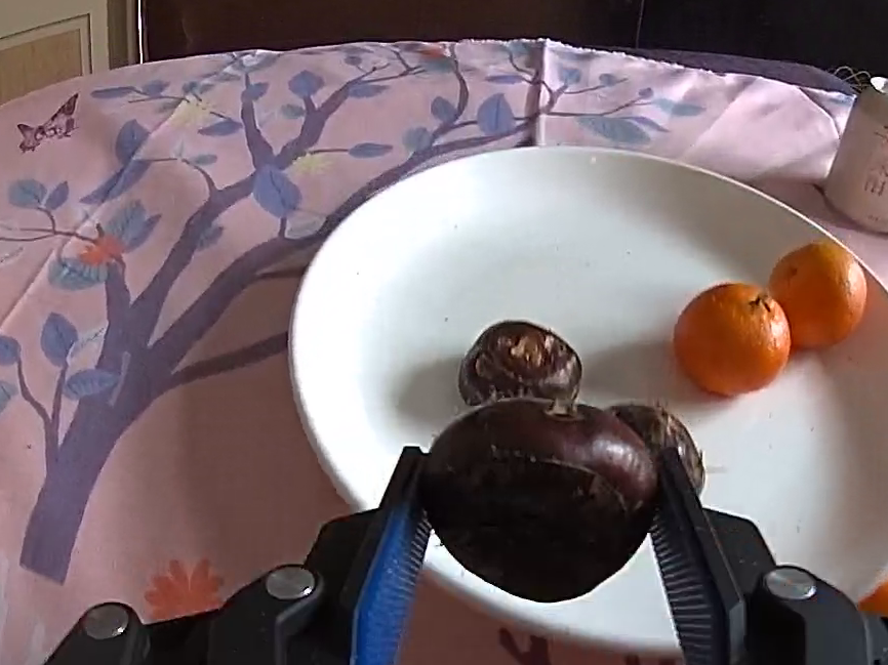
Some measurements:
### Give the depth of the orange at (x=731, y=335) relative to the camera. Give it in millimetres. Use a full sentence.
The orange at (x=731, y=335) appears at a camera distance of 225 millimetres.

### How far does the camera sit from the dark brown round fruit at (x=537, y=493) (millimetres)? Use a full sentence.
From the lens, the dark brown round fruit at (x=537, y=493) is about 99 millimetres away.

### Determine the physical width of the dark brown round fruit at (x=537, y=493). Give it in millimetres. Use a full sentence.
In reality, the dark brown round fruit at (x=537, y=493) is 40 millimetres wide.

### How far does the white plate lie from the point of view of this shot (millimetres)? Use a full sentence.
The depth of the white plate is 310 millimetres.

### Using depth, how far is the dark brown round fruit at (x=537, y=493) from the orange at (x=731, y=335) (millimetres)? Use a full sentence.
Taking depth into account, the dark brown round fruit at (x=537, y=493) and the orange at (x=731, y=335) are 146 millimetres apart.

